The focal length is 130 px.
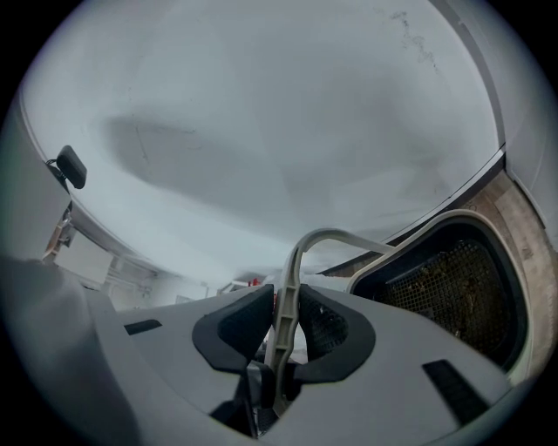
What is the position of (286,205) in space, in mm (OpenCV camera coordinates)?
(10, -39, 319)

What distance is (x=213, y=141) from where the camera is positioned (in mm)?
192

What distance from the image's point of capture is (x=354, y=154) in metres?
0.197

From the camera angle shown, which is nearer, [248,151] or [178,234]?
[248,151]

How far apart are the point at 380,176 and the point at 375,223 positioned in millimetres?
181

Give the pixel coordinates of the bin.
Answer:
(452, 287)

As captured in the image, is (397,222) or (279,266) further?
(279,266)

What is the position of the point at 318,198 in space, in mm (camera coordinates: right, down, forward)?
(83, -52, 291)

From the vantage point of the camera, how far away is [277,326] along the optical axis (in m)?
0.090

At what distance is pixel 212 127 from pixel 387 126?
0.276m

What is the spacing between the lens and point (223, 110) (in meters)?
0.151

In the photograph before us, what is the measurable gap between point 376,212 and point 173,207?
598mm

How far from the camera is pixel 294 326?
9.0cm

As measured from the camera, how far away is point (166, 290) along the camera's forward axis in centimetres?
229.8

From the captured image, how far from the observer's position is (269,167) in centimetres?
23.5

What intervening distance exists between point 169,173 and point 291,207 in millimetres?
307

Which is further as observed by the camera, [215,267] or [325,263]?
[215,267]

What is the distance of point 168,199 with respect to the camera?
0.317m
